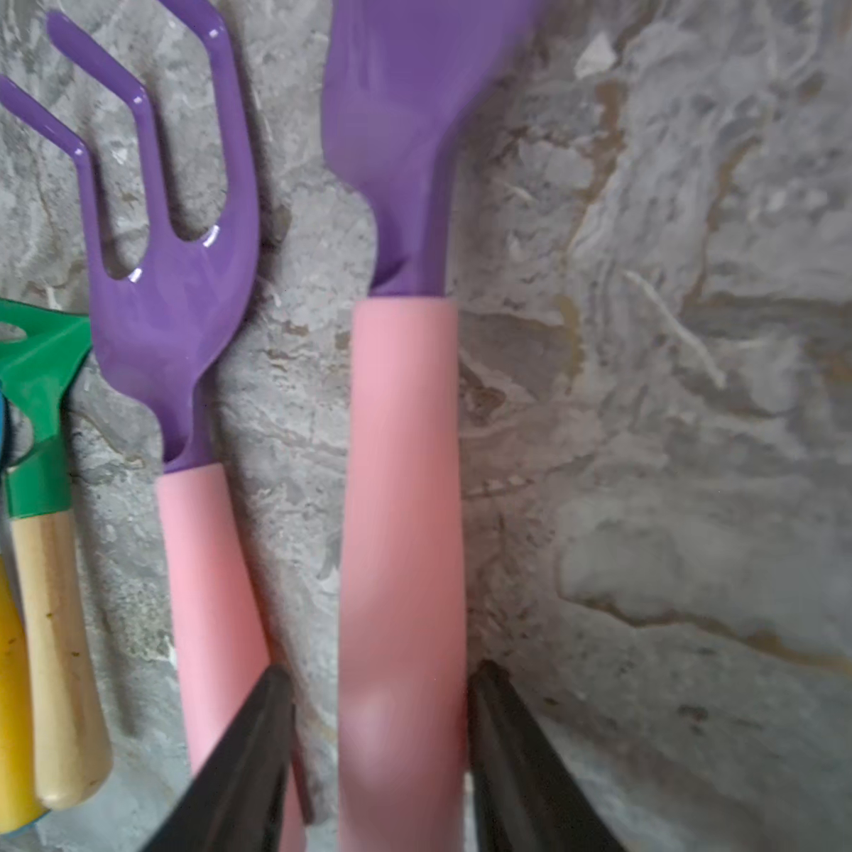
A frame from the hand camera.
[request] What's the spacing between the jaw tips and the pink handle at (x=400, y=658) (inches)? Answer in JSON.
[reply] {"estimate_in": 0.7}
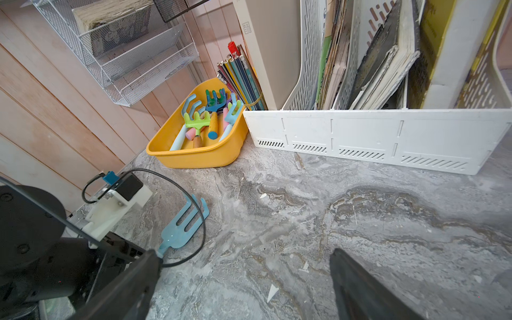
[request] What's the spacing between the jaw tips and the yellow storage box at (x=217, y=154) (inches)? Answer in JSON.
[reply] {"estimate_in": 11.3}
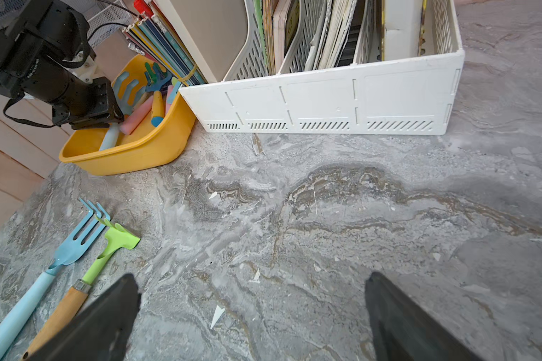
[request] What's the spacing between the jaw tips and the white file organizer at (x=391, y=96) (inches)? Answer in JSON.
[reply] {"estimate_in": 9.0}
